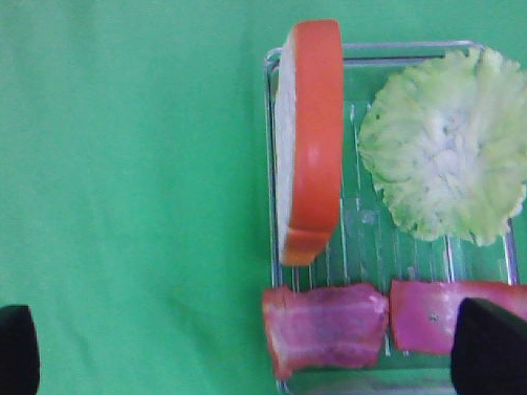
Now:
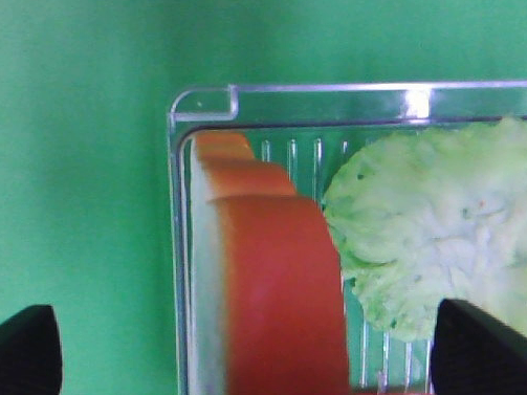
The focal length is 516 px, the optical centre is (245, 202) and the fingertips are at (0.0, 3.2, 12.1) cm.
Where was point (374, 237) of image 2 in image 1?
[393, 161]
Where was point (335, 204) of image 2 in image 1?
[365, 141]
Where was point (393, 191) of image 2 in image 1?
[399, 124]
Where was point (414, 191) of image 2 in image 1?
[411, 121]
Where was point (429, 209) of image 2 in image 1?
[423, 133]
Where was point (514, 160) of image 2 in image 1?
[462, 82]
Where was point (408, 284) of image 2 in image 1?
[421, 196]
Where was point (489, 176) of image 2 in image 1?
[452, 98]
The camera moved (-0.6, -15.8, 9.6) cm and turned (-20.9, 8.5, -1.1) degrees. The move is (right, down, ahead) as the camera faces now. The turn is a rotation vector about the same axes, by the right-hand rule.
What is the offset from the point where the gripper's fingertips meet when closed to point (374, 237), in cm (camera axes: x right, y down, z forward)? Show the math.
Match in image 1: (393, 161)
Lens distortion: small
Without the rotation = (393, 161) rotated by (20.9, -8.5, 1.1) degrees = (325, -36)
Parallax in y = -36 - 237 = -273 px
Pixels from centre = -36 - 202 = -238 px
Depth = (focal length · move down - pixels from centre · move ahead) / parallax = (516 · (-15.8) - (-238) · 9.6) / (-273) = (-8152.8 - (-2284.8)) / (-273) = -5868 / (-273) = 21.5 cm
Right of the camera = (x - centre x) · depth / focal length = (374 - 245) · 21.5 / 516 = 5.4 cm
Down from the camera = (y - centre y) · depth / focal length = (237 - 202) · 21.5 / 516 = 1.5 cm
From the fingertips = (right, down, depth) - fingertips = (5.4, 1.5, 21.5) - (0.0, 3.2, 12.1) = (5.4, -1.7, 9.4) cm
Is that point where the fingertips would close? no
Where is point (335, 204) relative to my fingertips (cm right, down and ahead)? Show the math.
Match in image 1: (365, 141)
Lens distortion: small
Without the rotation = (365, 141) rotated by (20.9, -8.5, 1.1) degrees = (298, -62)
Parallax in y = -62 - 204 = -266 px
Pixels from centre = -62 - 202 = -264 px
Depth = (focal length · move down - pixels from centre · move ahead) / parallax = (516 · (-15.8) - (-264) · 9.6) / (-266) = (-8152.8 - (-2534.4)) / (-266) = -5618.4 / (-266) = 21.1 cm
Right of the camera = (x - centre x) · depth / focal length = (335 - 245) · 21.1 / 516 = 3.7 cm
Down from the camera = (y - centre y) · depth / focal length = (204 - 202) · 21.1 / 516 = 0.1 cm
From the fingertips = (right, down, depth) - fingertips = (3.7, 0.1, 21.1) - (0.0, 3.2, 12.1) = (3.7, -3.1, 9.0) cm
Is that point where the fingertips would close? no
